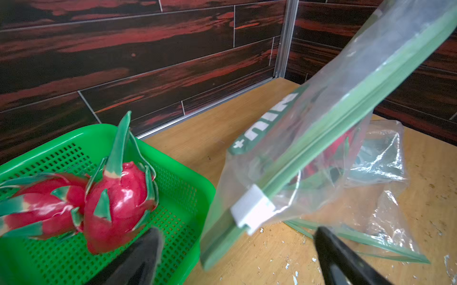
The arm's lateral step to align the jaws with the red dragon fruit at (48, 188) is twenty-seven centimetres left.
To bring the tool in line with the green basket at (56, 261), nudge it left.
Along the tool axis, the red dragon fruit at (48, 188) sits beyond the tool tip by twelve centimetres.
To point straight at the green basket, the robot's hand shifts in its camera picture down.
